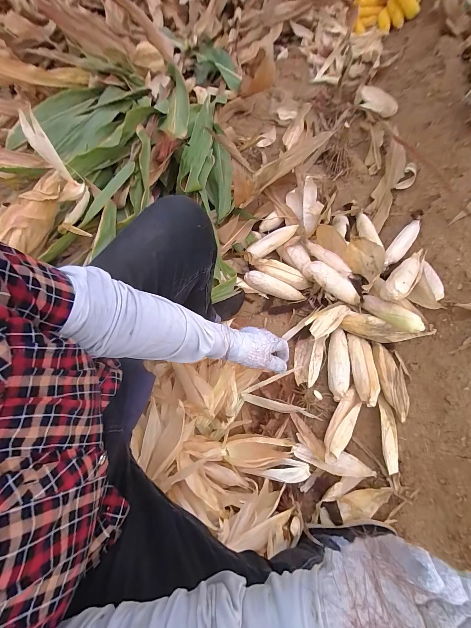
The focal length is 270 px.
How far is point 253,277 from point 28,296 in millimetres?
677

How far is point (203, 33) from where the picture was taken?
46.23 inches

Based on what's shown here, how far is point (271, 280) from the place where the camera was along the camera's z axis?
0.86m

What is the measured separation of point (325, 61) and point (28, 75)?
4.246 ft

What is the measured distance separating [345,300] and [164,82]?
996 mm

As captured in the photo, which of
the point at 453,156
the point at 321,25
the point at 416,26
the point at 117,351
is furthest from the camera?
the point at 321,25

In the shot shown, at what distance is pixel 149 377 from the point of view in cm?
51.0

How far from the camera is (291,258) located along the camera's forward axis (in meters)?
0.90

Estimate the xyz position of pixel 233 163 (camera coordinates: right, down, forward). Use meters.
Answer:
(-0.004, -0.430, 0.760)

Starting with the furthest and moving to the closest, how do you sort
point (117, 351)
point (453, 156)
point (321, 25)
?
point (321, 25) > point (453, 156) > point (117, 351)

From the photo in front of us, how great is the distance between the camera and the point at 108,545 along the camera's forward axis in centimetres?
32.9

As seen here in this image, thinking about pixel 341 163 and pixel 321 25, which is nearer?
pixel 341 163

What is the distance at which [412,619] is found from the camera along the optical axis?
20.4 cm

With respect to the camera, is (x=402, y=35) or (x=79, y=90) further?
(x=402, y=35)

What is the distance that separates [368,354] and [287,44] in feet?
5.58

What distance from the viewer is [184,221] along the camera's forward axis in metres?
0.41

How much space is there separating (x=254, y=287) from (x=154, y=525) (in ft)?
2.16

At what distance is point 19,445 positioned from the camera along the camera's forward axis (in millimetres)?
216

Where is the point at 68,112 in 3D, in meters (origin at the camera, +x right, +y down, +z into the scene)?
(-0.594, -0.717, 0.946)

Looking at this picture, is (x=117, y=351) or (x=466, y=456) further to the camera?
(x=466, y=456)

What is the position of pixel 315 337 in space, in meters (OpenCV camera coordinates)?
(0.241, 0.070, 0.800)

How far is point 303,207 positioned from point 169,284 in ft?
2.18

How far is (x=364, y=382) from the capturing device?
75.2 centimetres
